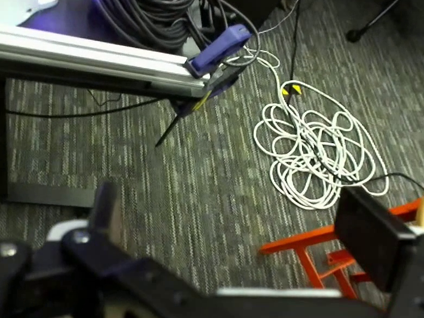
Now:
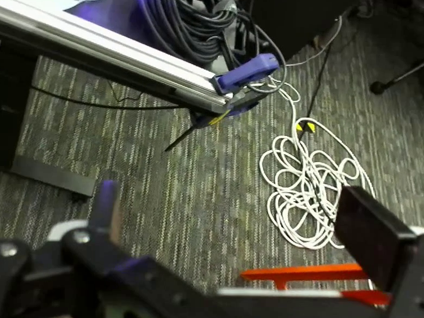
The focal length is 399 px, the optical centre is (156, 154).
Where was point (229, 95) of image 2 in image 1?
[206, 76]
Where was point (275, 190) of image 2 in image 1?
[274, 159]
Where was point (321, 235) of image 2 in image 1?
[329, 193]
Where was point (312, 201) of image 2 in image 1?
[313, 162]
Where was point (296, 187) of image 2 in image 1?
[294, 151]
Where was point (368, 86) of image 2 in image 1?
[344, 36]
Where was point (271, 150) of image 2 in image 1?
[263, 120]
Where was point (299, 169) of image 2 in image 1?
[293, 133]
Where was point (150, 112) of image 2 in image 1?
[135, 109]
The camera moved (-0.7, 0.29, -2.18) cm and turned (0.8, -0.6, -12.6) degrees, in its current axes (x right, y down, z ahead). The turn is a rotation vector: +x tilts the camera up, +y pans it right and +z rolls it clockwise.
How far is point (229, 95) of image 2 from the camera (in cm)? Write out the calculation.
Same point in image 1: (206, 76)
Lens distortion: small
Without the rotation = (206, 76) rotated by (-0.8, 0.6, 12.6) degrees = (225, 95)
Parallax in x = 225 − 229 = -4 px, too small to triangulate
Estimated depth ≈ 51.1 cm
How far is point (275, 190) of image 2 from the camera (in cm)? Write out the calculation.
Same point in image 1: (274, 159)
Lens distortion: small
Without the rotation = (274, 159) rotated by (-0.8, 0.6, 12.6) degrees = (274, 191)
Parallax in x = 274 − 275 = -1 px, too small to triangulate
Estimated depth ≈ 168.2 cm
